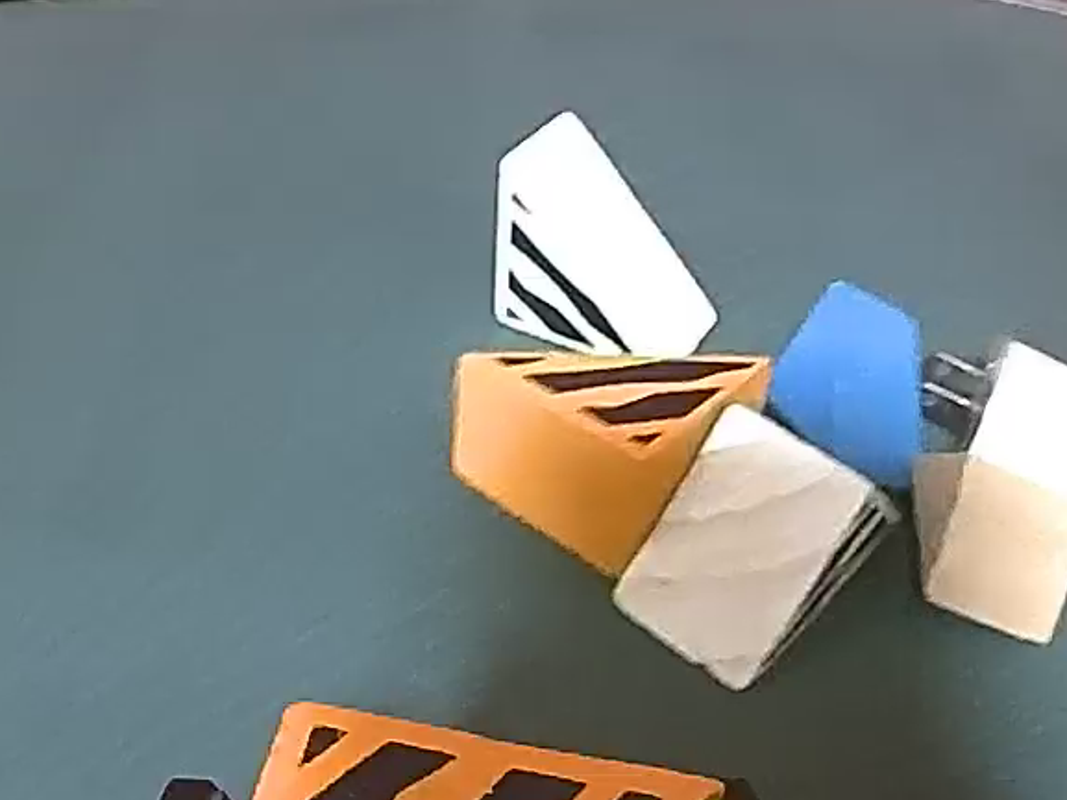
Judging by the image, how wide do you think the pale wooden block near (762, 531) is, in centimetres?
3.2

